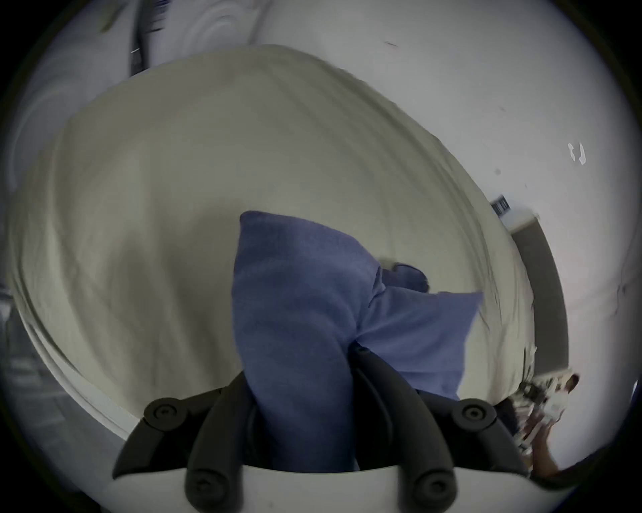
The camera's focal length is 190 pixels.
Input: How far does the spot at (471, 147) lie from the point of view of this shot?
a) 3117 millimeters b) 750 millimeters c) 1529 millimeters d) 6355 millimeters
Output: b
